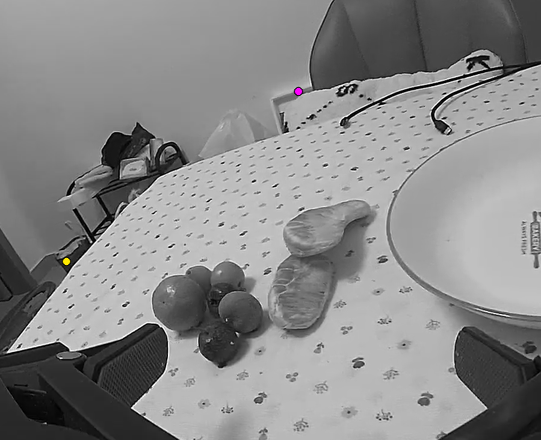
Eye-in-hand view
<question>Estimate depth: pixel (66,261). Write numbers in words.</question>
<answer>two hundred fourteen centimetres</answer>
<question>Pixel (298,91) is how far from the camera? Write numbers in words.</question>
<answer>one hundred eighty-two centimetres</answer>
